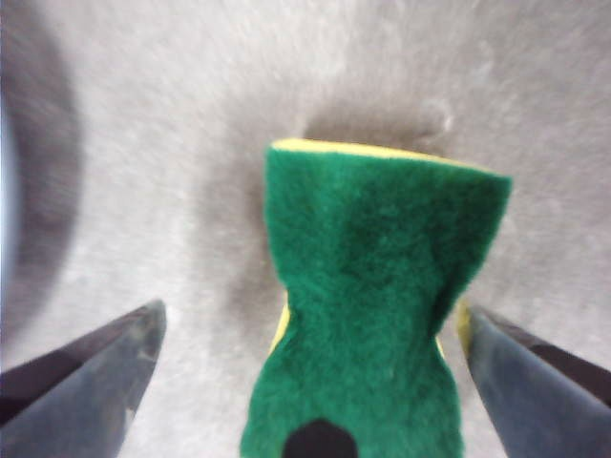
Input: The surface at (42, 149): less than 71 mm from camera? Reply YES or NO.
Output: NO
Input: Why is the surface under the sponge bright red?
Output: The surface isn't bright red; it's a mottled grey.
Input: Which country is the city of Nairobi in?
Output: Nairobi is in Kenya.
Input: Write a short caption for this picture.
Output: Gripper above a scouring sponge
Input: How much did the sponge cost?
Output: The photo can't show its price.
